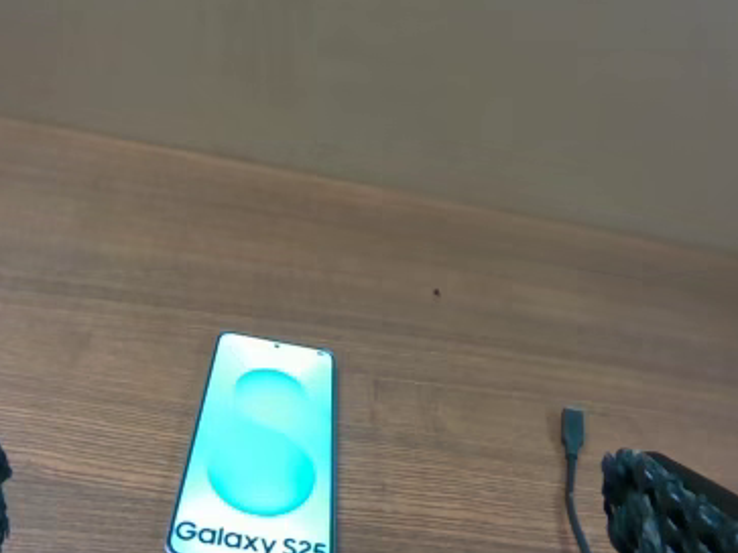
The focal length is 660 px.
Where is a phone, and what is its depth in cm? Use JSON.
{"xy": [251, 529], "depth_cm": 27.6}
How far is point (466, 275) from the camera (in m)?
0.523
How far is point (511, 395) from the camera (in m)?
0.404
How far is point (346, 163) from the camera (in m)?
0.627
